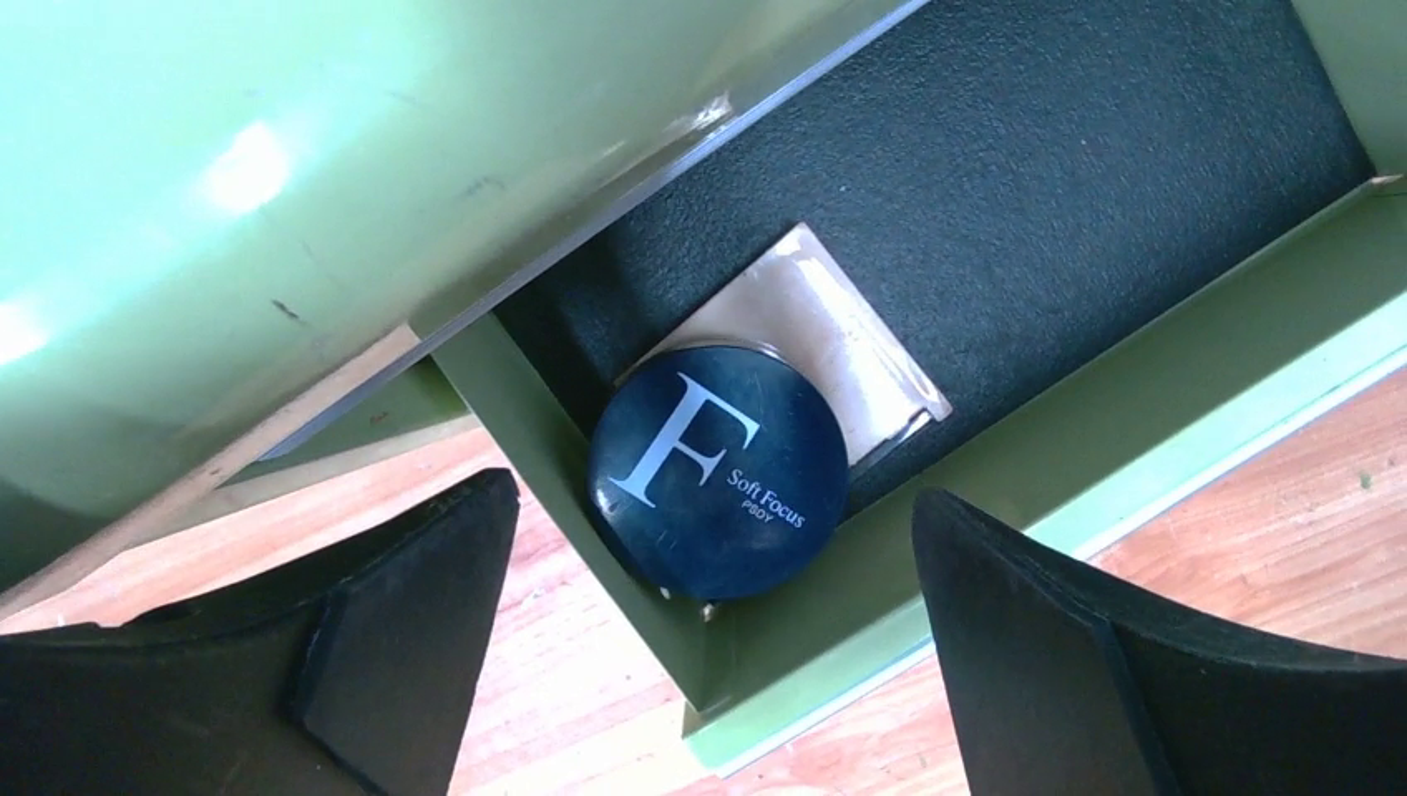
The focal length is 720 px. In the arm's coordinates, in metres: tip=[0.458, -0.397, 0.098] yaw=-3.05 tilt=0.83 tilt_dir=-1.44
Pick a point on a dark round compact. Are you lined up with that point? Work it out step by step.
Dark round compact: at (720, 465)
Going straight down, the gripper lands at: (718, 478)
Offset right in the picture ≈ 0.000 m
Offset up in the picture ≈ 0.004 m
Picture right, in the arm's axes = (cos(yaw), sin(yaw)) = (cos(-3.05), sin(-3.05)) = (-0.996, -0.091)
Picture up, in the arm's axes = (-sin(yaw), cos(yaw)) = (0.091, -0.996)
Move = offset right × picture right + offset up × picture up = 0.000 × (-0.996, -0.091) + 0.004 × (0.091, -0.996) = (0.000, -0.004) m
Goal = tip + move = (0.458, -0.397) + (0.000, -0.004) = (0.458, -0.401) m
Distance to move = √(0.000² + (-0.004)²) = 0.004 m
Lined up (within 0.02 m)? 0.004 < 0.02, so yes
